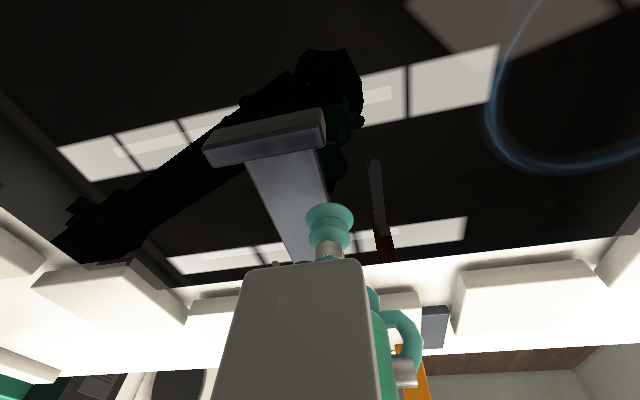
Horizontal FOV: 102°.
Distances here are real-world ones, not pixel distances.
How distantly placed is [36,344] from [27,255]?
26.6 cm

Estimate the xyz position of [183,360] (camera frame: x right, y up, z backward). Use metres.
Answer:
(-0.200, -0.235, -0.382)

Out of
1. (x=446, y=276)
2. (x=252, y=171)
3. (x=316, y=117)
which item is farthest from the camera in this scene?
(x=446, y=276)

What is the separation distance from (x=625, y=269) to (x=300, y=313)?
25.3 centimetres

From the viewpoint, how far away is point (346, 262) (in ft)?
0.211

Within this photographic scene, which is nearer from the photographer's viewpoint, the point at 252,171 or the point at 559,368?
the point at 252,171

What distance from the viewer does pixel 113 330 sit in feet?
0.871

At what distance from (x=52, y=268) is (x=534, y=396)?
428.6 centimetres

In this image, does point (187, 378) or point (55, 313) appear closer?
point (55, 313)

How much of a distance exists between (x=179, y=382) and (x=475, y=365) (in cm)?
307.2

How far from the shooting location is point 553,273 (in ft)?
0.645

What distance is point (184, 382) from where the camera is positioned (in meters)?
1.575

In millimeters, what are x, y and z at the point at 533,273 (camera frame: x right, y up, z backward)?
(164, -56, -200)

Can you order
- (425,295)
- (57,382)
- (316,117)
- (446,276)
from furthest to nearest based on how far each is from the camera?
(57,382)
(425,295)
(446,276)
(316,117)

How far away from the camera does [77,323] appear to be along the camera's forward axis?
308 millimetres

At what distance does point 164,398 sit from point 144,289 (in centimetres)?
171.6

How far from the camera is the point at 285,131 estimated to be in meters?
0.111

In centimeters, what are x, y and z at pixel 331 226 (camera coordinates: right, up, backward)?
(0.5, -1.2, -11.8)

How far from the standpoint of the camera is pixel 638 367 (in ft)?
7.221

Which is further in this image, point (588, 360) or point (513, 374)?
point (513, 374)

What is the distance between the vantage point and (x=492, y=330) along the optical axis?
248 mm

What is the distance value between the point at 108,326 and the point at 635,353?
367.1 cm

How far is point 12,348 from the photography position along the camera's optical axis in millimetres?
365
